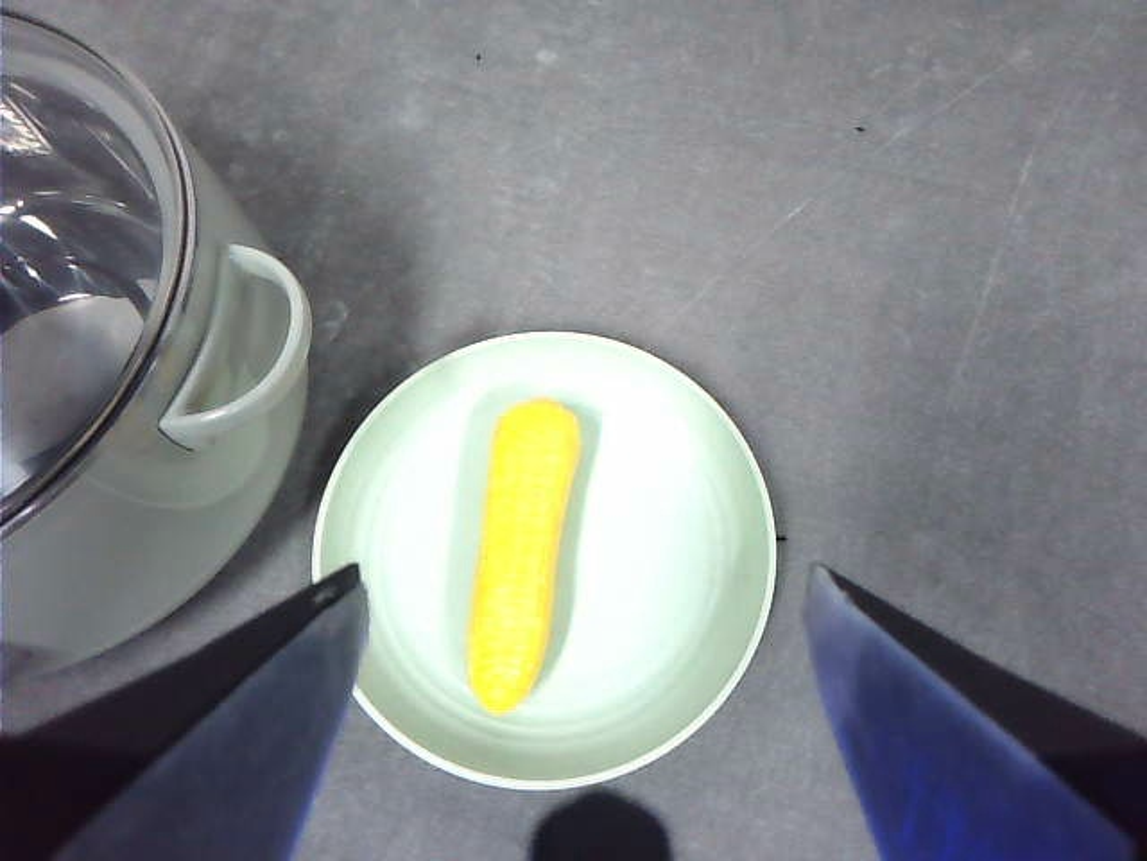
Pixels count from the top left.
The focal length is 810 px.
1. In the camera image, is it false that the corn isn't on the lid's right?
yes
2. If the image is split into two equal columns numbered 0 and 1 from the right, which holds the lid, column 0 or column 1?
column 1
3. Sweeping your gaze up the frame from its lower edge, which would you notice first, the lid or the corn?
the corn
